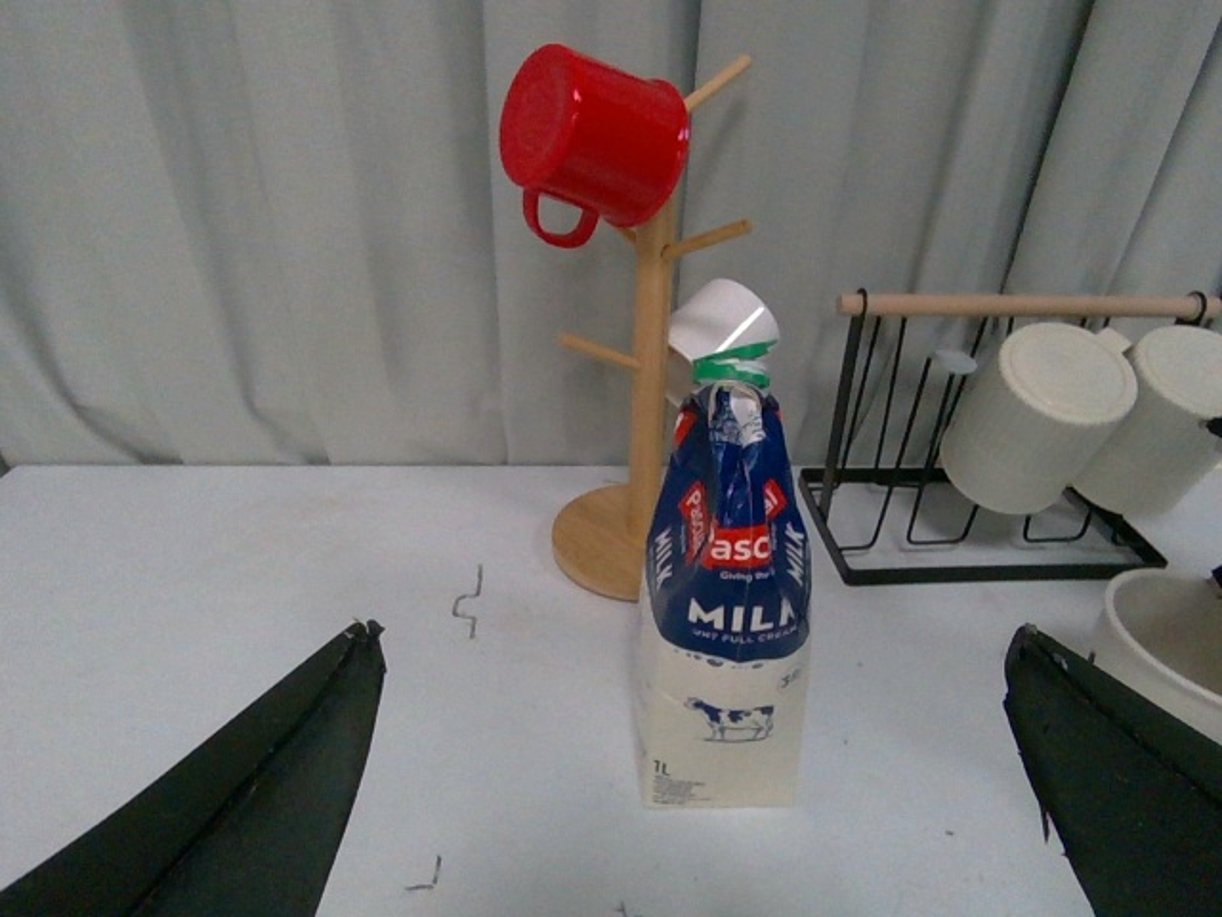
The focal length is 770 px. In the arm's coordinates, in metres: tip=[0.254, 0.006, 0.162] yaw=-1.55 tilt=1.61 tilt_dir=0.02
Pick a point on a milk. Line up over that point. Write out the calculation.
Milk: pixel (724, 612)
Spot straight below the gripper: below the picture
Offset right in the picture ≈ 0.038 m
Offset up in the picture ≈ 0.153 m
Picture right, in the arm's axes = (cos(yaw), sin(yaw)) = (cos(-1.55), sin(-1.55)) = (0.021, -1.000)
Picture up, in the arm's axes = (-sin(yaw), cos(yaw)) = (1.000, 0.021)
Move = offset right × picture right + offset up × picture up = 0.038 × (0.021, -1.000) + 0.153 × (1.000, 0.021) = (0.154, -0.035) m
New position = tip + move = (0.254, 0.006) + (0.154, -0.035) = (0.408, -0.029) m
Distance to move = √(0.154² + (-0.035)²) = 0.158 m
Lined up already (within 0.02 m)? 0.158 ≥ 0.02, so no
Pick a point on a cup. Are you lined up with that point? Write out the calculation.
Cup: pixel (1167, 639)
Spot straight below the gripper: below the picture
Offset right in the picture ≈ 0.293 m
Offset up in the picture ≈ 0.232 m
Picture right, in the arm's axes = (cos(yaw), sin(yaw)) = (cos(-1.55), sin(-1.55)) = (0.021, -1.000)
Picture up, in the arm's axes = (-sin(yaw), cos(yaw)) = (1.000, 0.021)
Move = offset right × picture right + offset up × picture up = 0.293 × (0.021, -1.000) + 0.232 × (1.000, 0.021) = (0.238, -0.288) m
New position = tip + move = (0.254, 0.006) + (0.238, -0.288) = (0.492, -0.282) m
Distance to move = √(0.238² + (-0.288)²) = 0.374 m
Lined up (within 0.02 m)? 0.374 ≥ 0.02, so no
